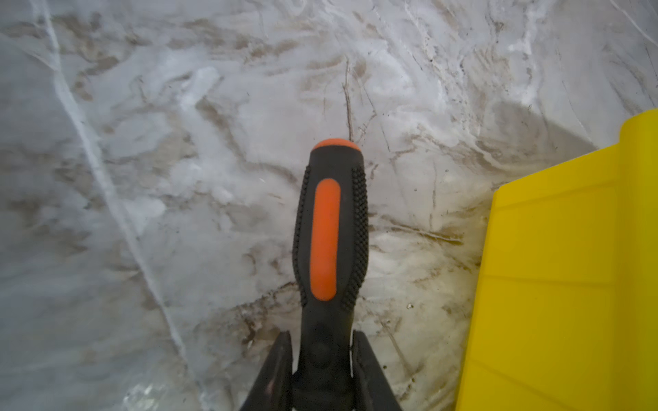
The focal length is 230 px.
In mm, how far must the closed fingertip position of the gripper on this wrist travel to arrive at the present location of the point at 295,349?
32

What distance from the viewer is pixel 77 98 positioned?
118mm

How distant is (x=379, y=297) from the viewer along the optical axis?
134mm

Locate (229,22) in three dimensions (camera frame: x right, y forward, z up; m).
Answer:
(-0.059, 0.142, 0.111)

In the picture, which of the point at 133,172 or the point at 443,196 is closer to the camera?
the point at 133,172

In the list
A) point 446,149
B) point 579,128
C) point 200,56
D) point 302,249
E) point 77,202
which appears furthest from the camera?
point 579,128

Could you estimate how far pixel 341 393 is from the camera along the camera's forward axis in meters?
0.075

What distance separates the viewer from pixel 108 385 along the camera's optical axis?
0.334ft

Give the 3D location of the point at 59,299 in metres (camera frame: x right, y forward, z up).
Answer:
(-0.119, 0.103, -0.035)

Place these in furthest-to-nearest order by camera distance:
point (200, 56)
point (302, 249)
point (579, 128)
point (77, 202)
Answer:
1. point (579, 128)
2. point (200, 56)
3. point (77, 202)
4. point (302, 249)

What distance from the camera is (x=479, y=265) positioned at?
0.151 m

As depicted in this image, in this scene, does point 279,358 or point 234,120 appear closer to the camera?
point 279,358

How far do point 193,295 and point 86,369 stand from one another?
0.049m

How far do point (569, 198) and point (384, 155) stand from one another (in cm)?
9.2

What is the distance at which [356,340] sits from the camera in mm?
85

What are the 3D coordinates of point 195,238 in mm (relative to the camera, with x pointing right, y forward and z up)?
(-67, 118, -11)

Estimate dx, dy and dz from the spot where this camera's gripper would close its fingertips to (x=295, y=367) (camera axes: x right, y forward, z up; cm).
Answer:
(-1.4, 2.0, -1.9)

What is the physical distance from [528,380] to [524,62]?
0.221 meters

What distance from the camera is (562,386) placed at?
3.41 inches

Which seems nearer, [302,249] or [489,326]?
[302,249]

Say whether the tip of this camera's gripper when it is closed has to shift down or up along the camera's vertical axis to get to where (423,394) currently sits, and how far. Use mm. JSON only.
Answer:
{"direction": "down", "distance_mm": 44}

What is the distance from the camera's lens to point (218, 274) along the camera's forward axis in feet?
0.387

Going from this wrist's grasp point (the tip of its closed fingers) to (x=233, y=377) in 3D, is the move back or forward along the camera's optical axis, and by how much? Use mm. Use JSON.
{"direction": "forward", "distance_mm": 18}

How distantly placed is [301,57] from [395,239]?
12.4 centimetres

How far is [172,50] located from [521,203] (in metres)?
0.217

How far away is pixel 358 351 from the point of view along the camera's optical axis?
0.079 meters

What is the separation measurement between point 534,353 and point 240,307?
0.444 ft
